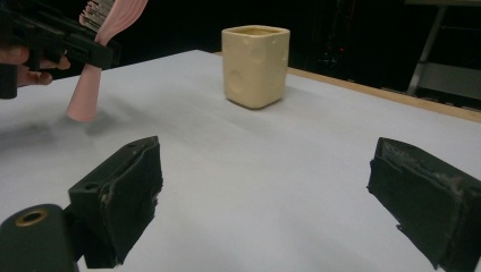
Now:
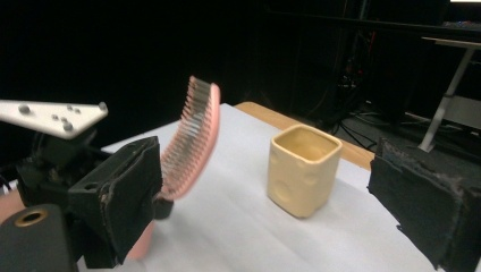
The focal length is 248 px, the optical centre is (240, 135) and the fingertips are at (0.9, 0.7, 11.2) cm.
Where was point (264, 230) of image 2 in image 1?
[220, 118]
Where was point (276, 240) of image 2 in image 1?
[229, 123]
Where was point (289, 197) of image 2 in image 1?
[242, 86]
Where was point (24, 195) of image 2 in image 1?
out of view
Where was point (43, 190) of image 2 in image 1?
out of view
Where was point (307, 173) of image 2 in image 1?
[254, 50]
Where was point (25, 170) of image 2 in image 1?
out of view
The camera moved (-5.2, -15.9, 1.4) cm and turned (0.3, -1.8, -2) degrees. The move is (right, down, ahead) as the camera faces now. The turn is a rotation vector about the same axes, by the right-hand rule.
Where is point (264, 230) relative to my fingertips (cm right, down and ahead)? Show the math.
Same point in image 1: (220, 118)
Lens distortion: small
Without the rotation = (220, 118) rotated by (-0.3, 1.8, 2) degrees = (228, 119)
Disparity in y = 119 - 230 = -111 px
Pixels from centre = 119 - 135 = -16 px
Depth = (focal length · move down - pixels from centre · move ahead) / disparity = (248 · (-15.9) - (-16) · 1.4) / (-111) = (-3943.2 - (-22.4)) / (-111) = -3920.8 / (-111) = 35.3 cm
Right of the camera ≈ 3.6 cm
Down from the camera ≈ 13.6 cm
Offset = (right, down, depth) - fingertips = (3.6, 13.6, 35.3) - (0.9, 0.7, 11.2) = (2.7, 12.9, 24.1) cm
Between the fingers? no
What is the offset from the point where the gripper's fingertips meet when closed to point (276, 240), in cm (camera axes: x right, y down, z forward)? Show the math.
Same point in image 1: (229, 123)
Lens distortion: small
Without the rotation = (229, 123) rotated by (-0.3, 1.8, 2) degrees = (237, 124)
Disparity in y = 124 - 240 = -116 px
Pixels from centre = 124 - 135 = -11 px
Depth = (focal length · move down - pixels from centre · move ahead) / disparity = (248 · (-15.9) - (-11) · 1.4) / (-116) = (-3943.2 - (-15.4)) / (-116) = -3927.8 / (-116) = 33.9 cm
Right of the camera ≈ 5.0 cm
Down from the camera ≈ 14.5 cm
Offset = (right, down, depth) - fingertips = (5.0, 14.5, 33.9) - (0.9, 0.7, 11.2) = (4.1, 13.8, 22.7) cm
Between the fingers? no
